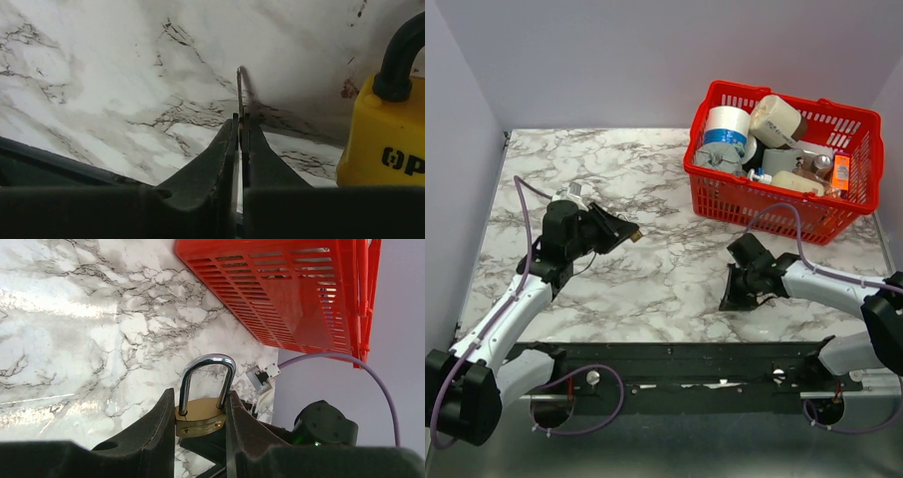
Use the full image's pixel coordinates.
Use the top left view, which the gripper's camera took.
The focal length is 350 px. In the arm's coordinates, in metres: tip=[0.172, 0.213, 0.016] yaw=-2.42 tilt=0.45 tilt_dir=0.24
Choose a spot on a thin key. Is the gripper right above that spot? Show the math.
Thin key: pixel (239, 86)
Spot straight below the gripper: (247, 119)
Gap right in the picture ≈ -0.002 m
Gap up in the picture ≈ 0.019 m
Picture right, in the arm's axes = (cos(yaw), sin(yaw)) = (cos(-2.42), sin(-2.42)) = (-0.751, -0.661)
Picture up, in the arm's axes = (-sin(yaw), cos(yaw)) = (0.661, -0.751)
Move = gap right × picture right + gap up × picture up = -0.002 × (-0.751, -0.661) + 0.019 × (0.661, -0.751) = (0.014, -0.013) m
New position = tip + move = (0.172, 0.213) + (0.014, -0.013) = (0.186, 0.200) m
Length of the move = √(0.014² + (-0.013)²) = 0.019 m
Lined up (within 0.02 m)? 0.019 < 0.02, so yes
